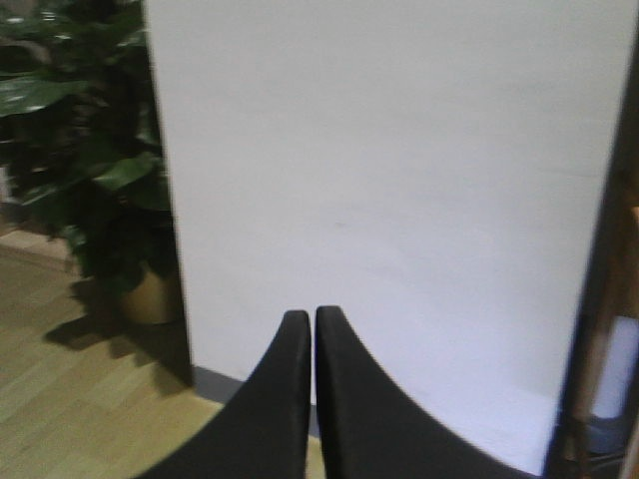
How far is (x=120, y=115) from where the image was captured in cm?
148.5

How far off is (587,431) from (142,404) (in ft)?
3.765

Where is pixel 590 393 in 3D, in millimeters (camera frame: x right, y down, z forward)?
(596, 375, 1060)

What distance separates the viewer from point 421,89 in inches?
34.33

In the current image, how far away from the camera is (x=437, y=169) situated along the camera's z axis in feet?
2.992

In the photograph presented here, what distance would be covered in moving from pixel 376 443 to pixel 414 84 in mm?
869

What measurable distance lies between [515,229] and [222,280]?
70.5 cm

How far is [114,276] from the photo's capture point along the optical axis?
1529 mm

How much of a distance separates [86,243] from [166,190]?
30.6cm

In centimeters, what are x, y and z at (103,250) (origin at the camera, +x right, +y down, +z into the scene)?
(-61.6, 10.2, 148.9)

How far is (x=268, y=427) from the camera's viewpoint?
0.070m

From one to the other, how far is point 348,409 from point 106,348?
1.760 m

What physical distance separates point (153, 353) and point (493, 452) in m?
1.052

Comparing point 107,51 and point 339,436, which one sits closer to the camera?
point 339,436

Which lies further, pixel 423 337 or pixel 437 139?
pixel 423 337

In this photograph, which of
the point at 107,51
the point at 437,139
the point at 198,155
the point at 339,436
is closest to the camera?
the point at 339,436

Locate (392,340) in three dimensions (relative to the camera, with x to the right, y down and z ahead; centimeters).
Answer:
(18.4, 27.3, 109.4)

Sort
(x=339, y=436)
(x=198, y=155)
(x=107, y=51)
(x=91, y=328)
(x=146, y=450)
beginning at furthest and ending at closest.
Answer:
(x=91, y=328) → (x=107, y=51) → (x=146, y=450) → (x=198, y=155) → (x=339, y=436)

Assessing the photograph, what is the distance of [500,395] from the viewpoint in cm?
104.0

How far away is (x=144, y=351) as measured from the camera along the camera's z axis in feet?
5.341

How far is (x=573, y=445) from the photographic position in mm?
1133

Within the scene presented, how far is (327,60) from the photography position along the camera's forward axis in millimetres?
924
